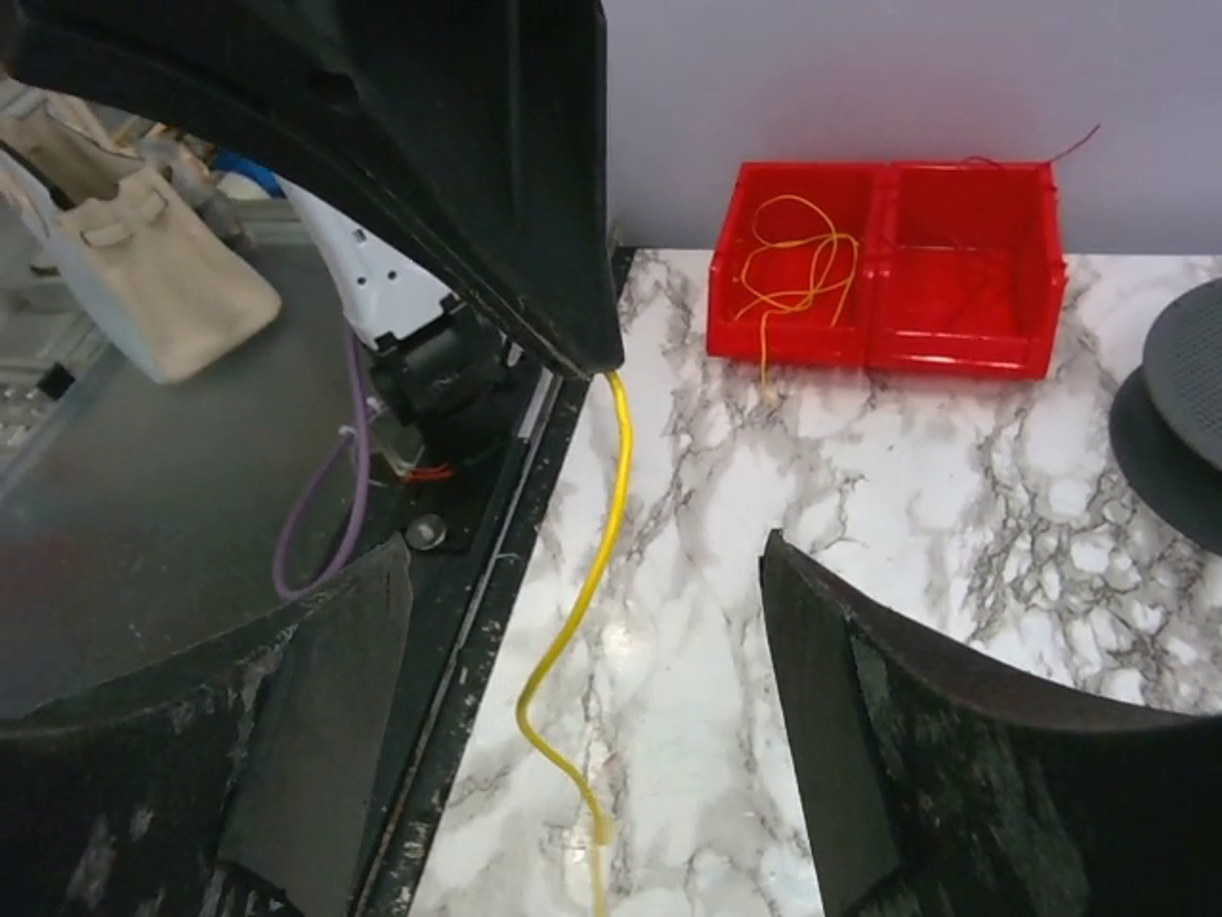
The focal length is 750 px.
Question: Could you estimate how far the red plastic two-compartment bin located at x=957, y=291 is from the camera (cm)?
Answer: Somewhere near 61.3 cm.

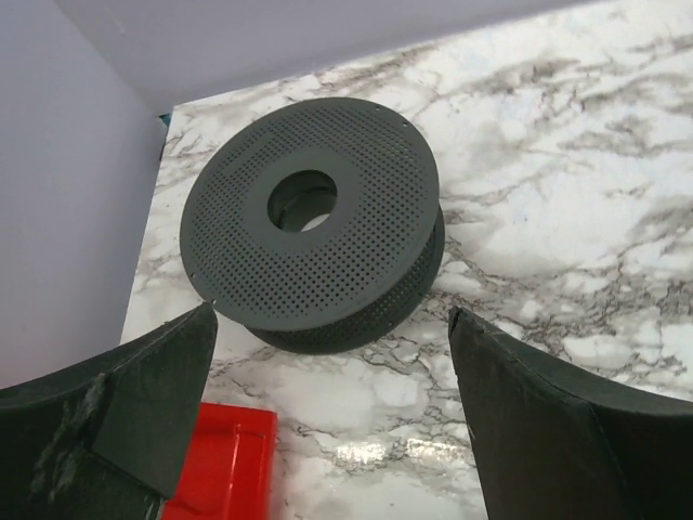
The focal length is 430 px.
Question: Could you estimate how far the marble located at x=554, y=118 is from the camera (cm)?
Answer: Somewhere near 36.5 cm.

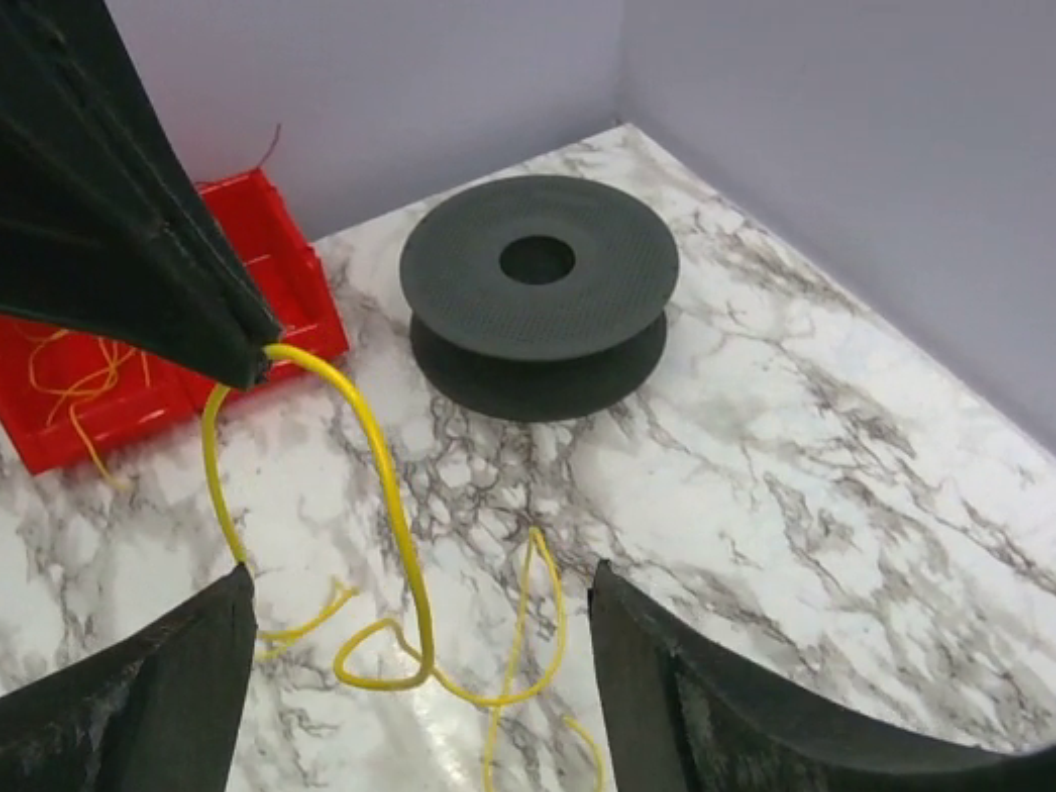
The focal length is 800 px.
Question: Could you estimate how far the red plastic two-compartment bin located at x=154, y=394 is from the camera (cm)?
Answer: Somewhere near 55.6 cm.

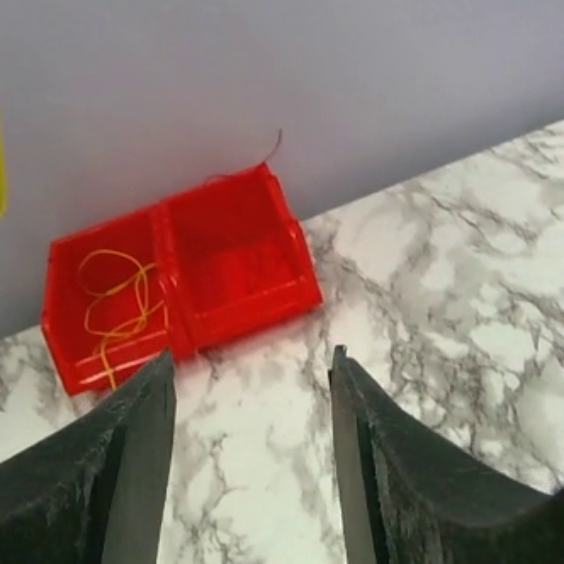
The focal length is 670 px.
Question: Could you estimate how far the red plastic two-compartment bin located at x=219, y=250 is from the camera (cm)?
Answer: Somewhere near 72.6 cm.

